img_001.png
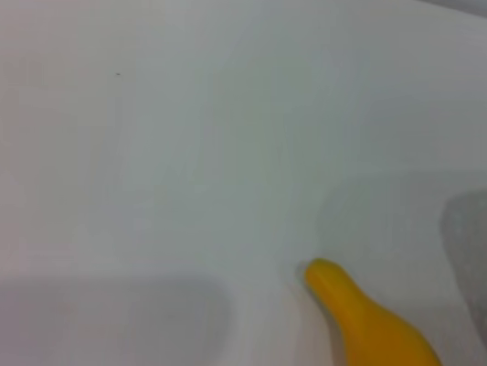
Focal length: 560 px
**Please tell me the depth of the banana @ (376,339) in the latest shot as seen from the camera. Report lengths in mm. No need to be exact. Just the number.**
206

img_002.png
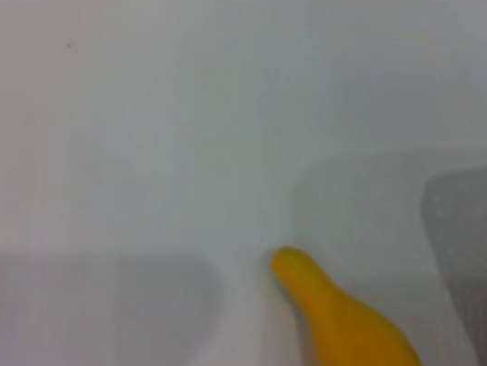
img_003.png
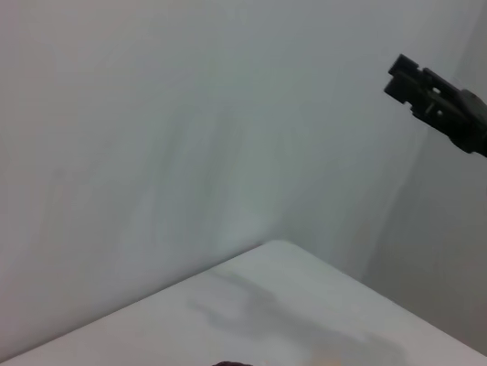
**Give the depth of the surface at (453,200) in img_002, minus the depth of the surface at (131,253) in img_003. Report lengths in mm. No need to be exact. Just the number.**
-263

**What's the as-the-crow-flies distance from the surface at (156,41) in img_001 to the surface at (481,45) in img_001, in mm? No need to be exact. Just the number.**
232

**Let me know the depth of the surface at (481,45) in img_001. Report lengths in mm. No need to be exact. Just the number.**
389

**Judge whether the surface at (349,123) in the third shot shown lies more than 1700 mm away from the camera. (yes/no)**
No.

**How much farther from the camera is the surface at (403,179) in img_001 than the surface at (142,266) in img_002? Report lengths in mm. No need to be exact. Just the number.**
88

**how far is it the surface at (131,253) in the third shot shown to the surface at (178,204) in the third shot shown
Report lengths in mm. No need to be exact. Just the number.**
68

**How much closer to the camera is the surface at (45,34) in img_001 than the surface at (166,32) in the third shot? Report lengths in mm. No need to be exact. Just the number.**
165

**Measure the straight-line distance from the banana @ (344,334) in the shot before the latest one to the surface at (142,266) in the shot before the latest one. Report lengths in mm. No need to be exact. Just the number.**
76

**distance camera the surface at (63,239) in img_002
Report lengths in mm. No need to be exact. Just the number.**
203

